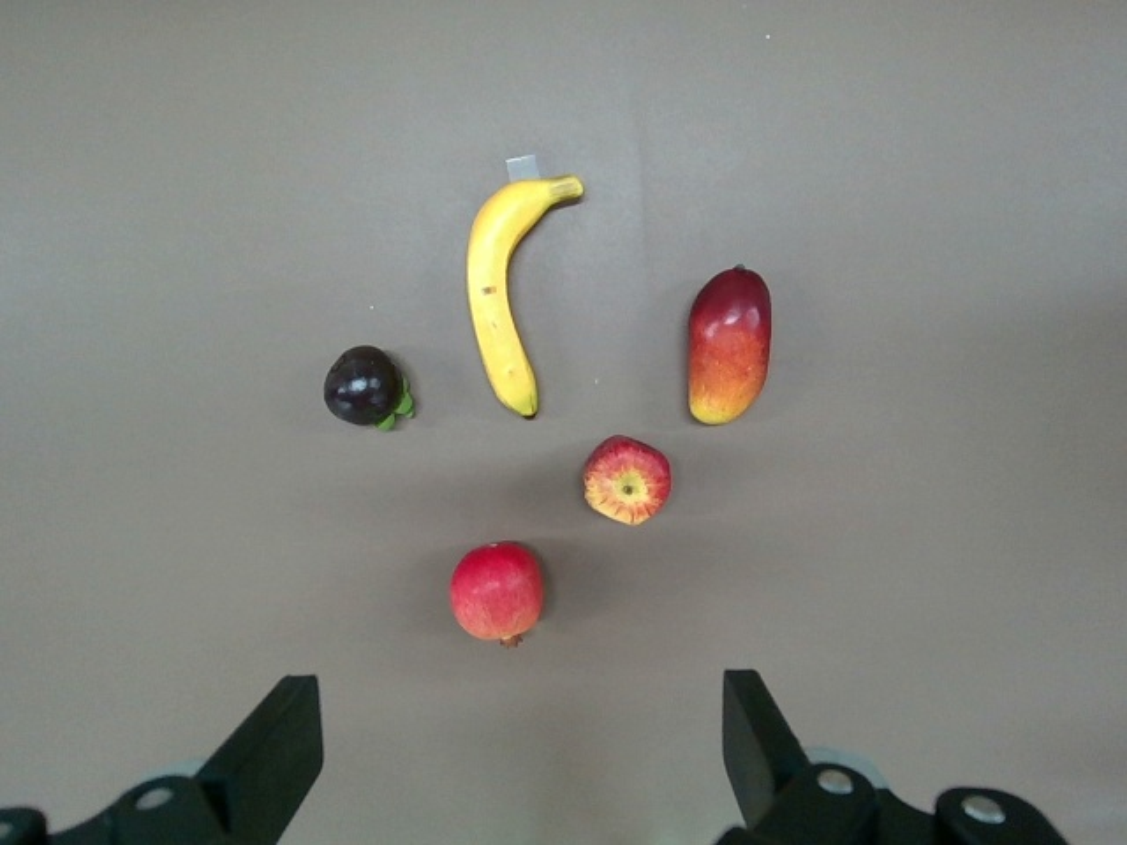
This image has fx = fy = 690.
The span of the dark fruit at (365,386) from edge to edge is six centimetres.
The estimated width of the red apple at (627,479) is seven centimetres.
